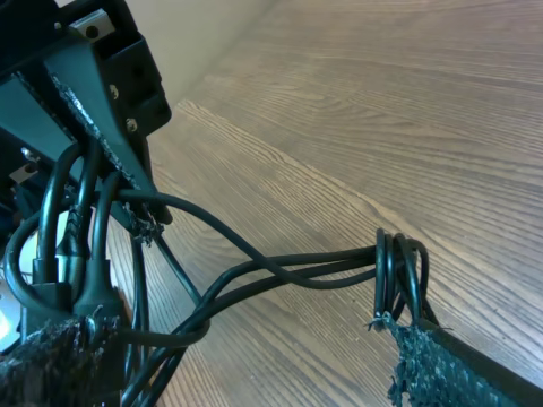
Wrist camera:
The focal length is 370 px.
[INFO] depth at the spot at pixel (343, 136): 55 cm
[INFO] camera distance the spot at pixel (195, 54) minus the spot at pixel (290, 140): 35 cm
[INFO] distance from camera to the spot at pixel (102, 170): 13 cm
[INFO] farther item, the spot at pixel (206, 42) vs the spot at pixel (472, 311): the spot at pixel (206, 42)
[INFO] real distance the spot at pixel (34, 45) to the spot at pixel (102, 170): 6 cm
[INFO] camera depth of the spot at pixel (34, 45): 14 cm
